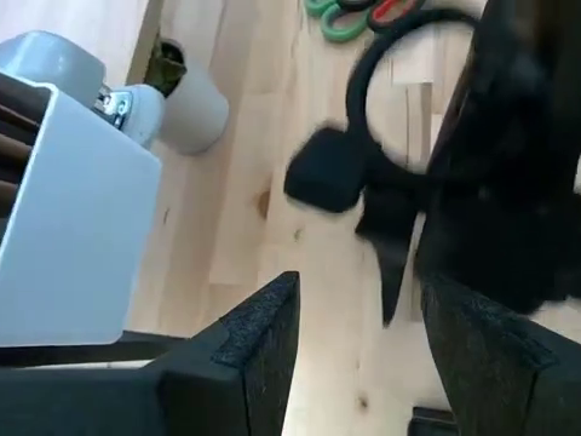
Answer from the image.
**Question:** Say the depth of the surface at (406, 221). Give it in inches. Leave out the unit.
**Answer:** 7.4

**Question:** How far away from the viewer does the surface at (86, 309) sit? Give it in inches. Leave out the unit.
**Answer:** 6.3

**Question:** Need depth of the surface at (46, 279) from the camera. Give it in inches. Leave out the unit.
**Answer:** 5.6

